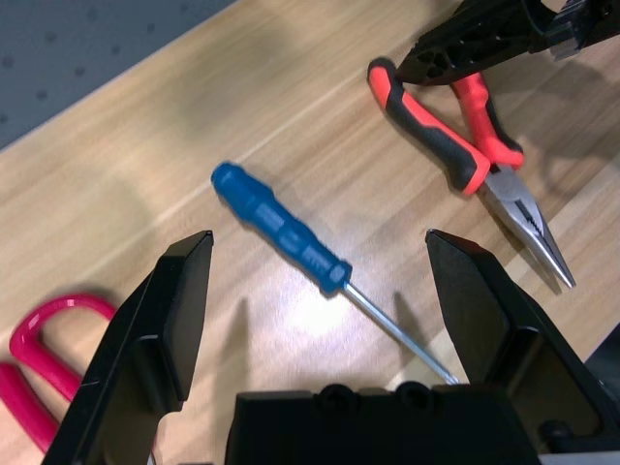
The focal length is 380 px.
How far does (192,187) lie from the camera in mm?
214

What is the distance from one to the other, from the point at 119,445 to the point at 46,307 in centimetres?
14.6

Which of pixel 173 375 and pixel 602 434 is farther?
pixel 173 375

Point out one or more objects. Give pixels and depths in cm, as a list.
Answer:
- blue screwdriver (280, 229): 18.1 cm

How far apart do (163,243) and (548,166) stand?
0.219m

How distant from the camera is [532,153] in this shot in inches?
8.57

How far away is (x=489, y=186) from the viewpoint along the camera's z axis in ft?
0.644

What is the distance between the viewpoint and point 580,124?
22.2 cm

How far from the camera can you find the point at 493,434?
0.184 feet

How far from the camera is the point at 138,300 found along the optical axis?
0.288 ft

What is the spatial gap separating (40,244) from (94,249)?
1.17 inches

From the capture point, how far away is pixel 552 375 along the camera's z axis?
7.5 cm

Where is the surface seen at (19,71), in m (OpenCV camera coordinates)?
(-0.141, -0.080, 0.185)

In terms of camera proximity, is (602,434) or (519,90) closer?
(602,434)

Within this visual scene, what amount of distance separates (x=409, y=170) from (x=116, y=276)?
0.549ft

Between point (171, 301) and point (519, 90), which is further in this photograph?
point (519, 90)

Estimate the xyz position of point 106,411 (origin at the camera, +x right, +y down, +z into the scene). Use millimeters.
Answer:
(-34, 30, 64)

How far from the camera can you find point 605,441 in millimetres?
61
